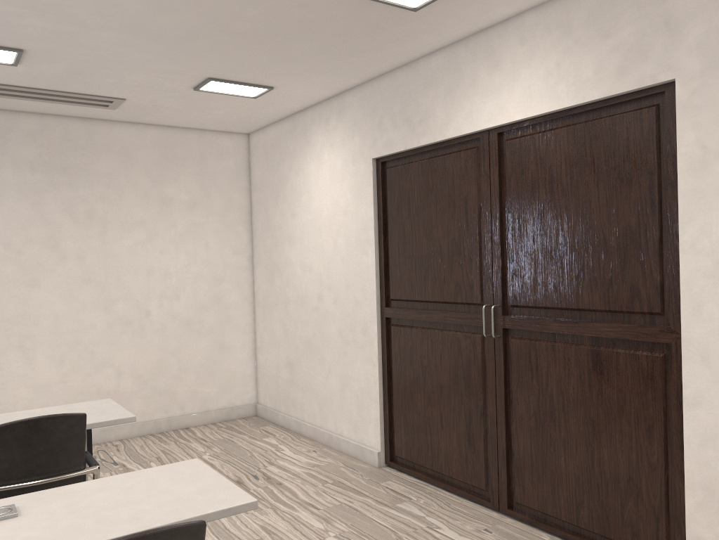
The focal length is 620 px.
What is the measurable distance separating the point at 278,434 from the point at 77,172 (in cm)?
297

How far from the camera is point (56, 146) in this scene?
5.45m

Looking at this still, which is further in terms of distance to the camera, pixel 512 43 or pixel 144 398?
pixel 144 398

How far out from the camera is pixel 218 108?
17.7 ft

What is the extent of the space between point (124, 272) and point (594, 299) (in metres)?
4.25

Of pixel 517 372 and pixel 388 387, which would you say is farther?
pixel 388 387

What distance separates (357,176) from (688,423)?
2.94m

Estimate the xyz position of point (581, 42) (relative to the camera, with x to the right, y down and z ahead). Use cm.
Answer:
(113, -116, 318)

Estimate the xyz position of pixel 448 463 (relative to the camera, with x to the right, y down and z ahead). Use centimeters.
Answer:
(60, 130, 418)

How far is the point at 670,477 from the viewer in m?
2.93

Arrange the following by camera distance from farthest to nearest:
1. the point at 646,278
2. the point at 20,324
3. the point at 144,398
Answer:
1. the point at 144,398
2. the point at 20,324
3. the point at 646,278

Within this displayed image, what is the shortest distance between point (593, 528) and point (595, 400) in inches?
26.7

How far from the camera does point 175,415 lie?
19.8 ft

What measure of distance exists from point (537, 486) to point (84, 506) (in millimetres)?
2492

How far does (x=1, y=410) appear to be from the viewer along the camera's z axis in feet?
17.1

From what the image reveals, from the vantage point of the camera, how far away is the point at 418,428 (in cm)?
443

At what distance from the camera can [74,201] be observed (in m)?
5.53

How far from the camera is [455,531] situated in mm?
3573

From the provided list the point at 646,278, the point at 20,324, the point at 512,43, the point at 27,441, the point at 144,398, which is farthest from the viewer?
the point at 144,398

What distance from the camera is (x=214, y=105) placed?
528 centimetres

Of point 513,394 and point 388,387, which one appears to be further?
point 388,387

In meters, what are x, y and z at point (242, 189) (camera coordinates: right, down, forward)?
(-1.21, -0.83, 6.44)

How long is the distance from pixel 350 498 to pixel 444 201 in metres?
2.06
